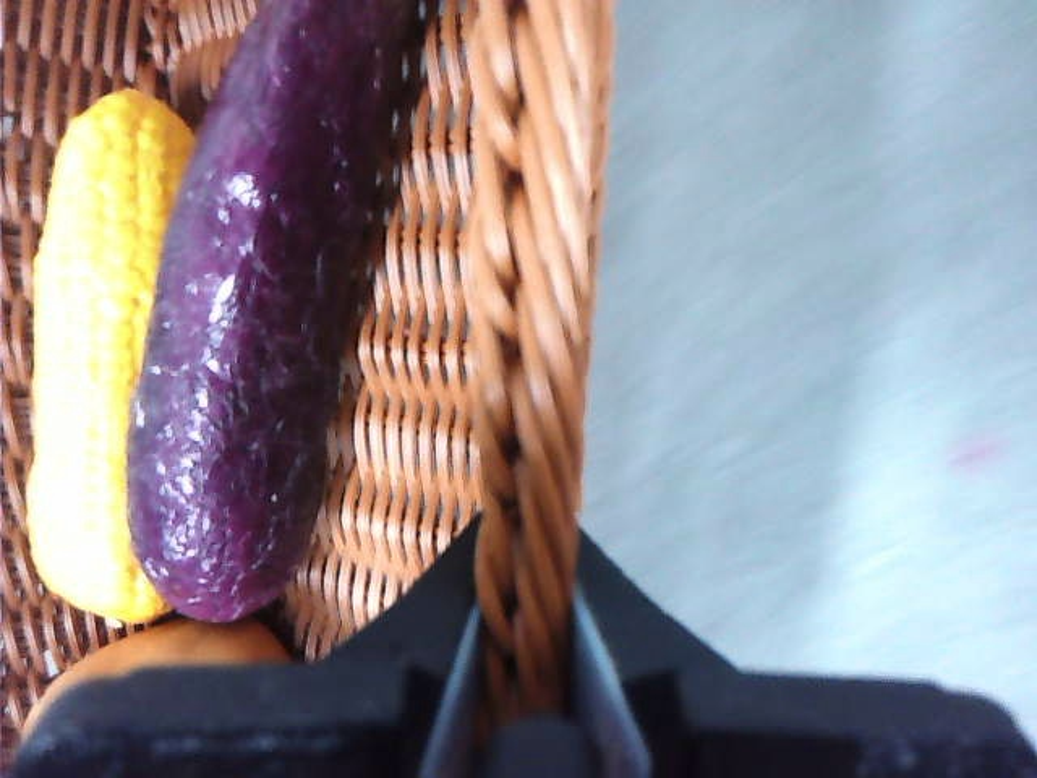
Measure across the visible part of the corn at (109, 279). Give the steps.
Real size ≈ 14.0 cm
Endpoints: (92, 613), (119, 92)
Apparent size = √((119 − 92)² + (613 − 92)²) = 522 px
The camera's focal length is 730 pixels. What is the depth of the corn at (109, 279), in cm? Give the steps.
Distance = focal length × real size / apparent size = 730 × 14.0 / 522 = 19.6 cm
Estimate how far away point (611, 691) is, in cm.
7.9
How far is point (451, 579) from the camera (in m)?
0.100
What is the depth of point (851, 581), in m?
0.235
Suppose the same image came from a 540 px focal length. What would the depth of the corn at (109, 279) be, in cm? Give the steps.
Distance = focal length × real size / apparent size = 540 × 14.0 / 522 = 14.5 cm
